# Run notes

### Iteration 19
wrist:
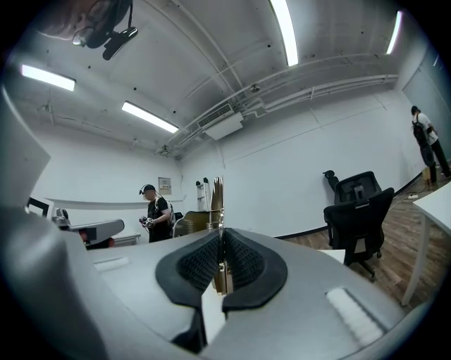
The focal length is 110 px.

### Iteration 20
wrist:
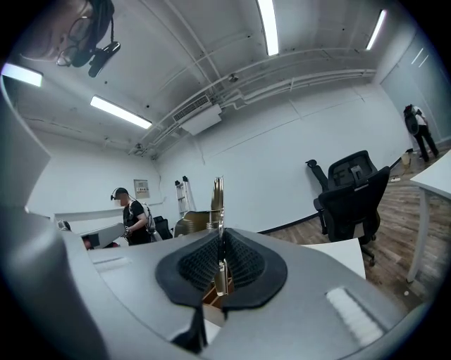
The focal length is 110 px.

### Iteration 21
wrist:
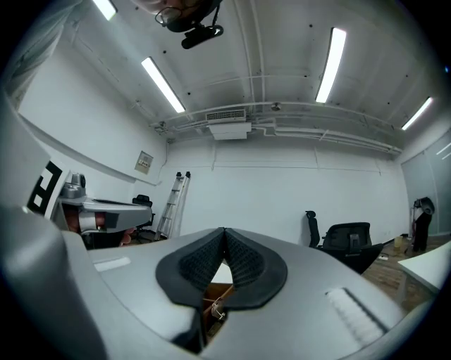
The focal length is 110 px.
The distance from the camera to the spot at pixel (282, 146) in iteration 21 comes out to 2.54m.
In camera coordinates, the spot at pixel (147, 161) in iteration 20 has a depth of 3.11m.
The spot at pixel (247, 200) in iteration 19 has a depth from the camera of 2.40m.
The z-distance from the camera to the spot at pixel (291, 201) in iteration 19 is 1.89m.
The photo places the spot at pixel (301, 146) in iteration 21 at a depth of 2.38m.
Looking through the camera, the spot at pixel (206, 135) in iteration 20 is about 2.80m away.
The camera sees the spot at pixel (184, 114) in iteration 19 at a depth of 2.22m.
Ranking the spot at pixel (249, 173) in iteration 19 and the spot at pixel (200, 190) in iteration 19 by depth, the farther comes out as the spot at pixel (200, 190) in iteration 19.
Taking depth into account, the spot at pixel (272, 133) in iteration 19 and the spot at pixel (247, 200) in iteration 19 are 1.61m apart.
